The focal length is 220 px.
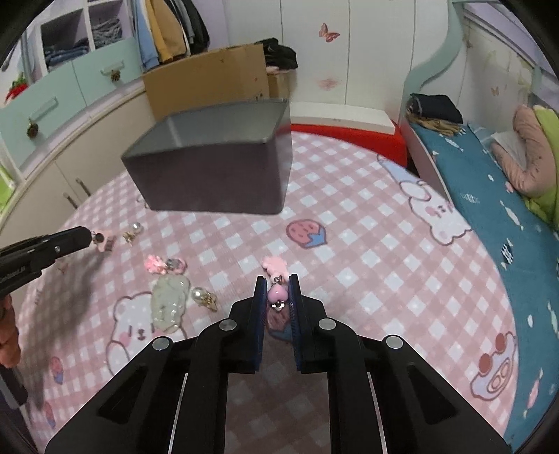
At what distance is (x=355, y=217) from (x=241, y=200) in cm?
9.4

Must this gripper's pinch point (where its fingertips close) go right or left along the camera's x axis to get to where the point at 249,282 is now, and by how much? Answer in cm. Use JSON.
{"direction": "left", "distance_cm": 1.8}

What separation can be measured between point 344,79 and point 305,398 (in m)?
1.485

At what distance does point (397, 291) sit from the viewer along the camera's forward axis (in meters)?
0.125

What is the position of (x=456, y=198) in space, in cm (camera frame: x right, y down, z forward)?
(64.4, -12.1, 56.1)

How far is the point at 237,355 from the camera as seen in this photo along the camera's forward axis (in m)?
0.066

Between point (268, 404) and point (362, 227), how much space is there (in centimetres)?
14.2

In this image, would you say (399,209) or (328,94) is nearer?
(399,209)

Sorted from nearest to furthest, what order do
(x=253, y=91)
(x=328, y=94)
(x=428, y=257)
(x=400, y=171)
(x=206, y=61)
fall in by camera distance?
(x=428, y=257) < (x=400, y=171) < (x=206, y=61) < (x=253, y=91) < (x=328, y=94)

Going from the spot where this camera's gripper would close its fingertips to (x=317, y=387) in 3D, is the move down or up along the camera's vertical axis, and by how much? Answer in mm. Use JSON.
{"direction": "down", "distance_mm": 50}

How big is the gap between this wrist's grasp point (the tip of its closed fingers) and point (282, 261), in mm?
27

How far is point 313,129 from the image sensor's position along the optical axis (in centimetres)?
104.7

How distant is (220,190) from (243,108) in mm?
94

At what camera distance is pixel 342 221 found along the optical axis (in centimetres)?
16.7

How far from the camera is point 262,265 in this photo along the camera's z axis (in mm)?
150

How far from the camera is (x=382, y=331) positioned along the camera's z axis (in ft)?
0.364

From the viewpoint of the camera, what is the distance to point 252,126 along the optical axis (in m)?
0.147

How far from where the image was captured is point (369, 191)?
7.35 inches

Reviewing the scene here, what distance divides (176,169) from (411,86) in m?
1.466

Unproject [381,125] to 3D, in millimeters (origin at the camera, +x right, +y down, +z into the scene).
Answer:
(570, -578, 965)

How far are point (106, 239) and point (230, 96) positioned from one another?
0.684 m

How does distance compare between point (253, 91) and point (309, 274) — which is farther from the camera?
point (253, 91)

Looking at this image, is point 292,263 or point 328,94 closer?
point 292,263

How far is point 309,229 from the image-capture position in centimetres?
16.6

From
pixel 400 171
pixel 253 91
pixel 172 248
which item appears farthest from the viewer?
pixel 253 91

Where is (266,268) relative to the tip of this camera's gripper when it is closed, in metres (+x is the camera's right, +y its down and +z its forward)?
(-0.008, -0.011, 0.018)

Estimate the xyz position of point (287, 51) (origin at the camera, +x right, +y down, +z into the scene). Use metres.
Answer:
(0.063, -0.959, 0.849)
